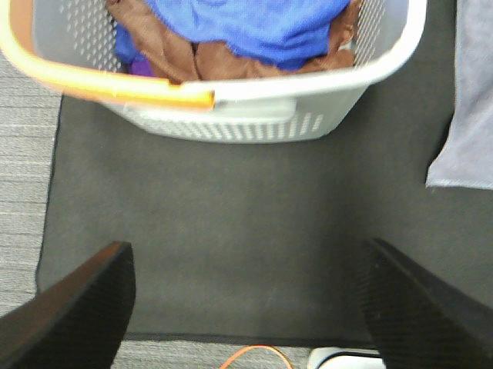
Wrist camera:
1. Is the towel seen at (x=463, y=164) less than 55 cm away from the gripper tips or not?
Yes
